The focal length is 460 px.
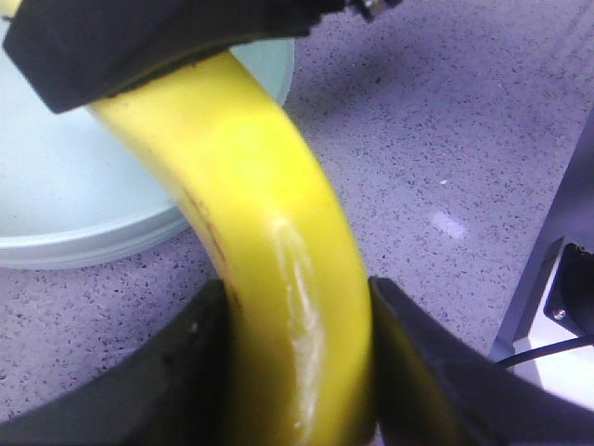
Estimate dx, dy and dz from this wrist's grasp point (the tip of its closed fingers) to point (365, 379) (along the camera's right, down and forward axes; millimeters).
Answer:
(14, 3, -21)

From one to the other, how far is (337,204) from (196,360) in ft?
0.143

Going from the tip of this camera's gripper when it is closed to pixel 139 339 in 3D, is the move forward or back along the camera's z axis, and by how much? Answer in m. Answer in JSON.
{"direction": "forward", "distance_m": 0.107}

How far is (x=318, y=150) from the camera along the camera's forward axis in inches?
11.69

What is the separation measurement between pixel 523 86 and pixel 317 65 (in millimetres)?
168

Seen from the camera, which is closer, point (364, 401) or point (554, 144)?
point (364, 401)

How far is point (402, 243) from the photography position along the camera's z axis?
277 mm

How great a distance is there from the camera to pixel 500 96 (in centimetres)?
35.5

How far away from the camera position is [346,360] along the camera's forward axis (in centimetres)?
9.3

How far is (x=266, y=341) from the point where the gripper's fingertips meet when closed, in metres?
0.025

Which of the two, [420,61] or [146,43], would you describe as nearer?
[146,43]

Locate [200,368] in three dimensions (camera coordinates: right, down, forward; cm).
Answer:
(-1.8, 2.9, 8.3)

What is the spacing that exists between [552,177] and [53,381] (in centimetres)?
33.2

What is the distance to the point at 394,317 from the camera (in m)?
0.092

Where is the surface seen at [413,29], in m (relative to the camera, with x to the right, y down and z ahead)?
(0.093, -0.141, 0.372)

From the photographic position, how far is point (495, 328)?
26.4 centimetres

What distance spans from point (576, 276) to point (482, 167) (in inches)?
6.51

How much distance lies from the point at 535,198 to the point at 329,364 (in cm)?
27.8

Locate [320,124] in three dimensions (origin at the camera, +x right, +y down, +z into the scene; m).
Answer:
(0.015, -0.054, 0.307)

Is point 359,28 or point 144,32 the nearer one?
point 144,32

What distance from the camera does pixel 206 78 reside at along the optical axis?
9.7 centimetres

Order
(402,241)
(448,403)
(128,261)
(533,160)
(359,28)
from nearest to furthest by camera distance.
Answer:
(448,403) < (128,261) < (402,241) < (533,160) < (359,28)

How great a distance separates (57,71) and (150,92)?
2.0 cm

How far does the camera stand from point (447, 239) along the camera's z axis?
286 mm

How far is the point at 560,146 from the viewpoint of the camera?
0.345 m

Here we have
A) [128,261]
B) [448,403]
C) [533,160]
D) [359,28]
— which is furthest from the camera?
[359,28]

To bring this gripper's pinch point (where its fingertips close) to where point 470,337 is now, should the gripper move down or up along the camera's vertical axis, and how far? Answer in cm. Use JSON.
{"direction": "down", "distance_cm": 4.1}
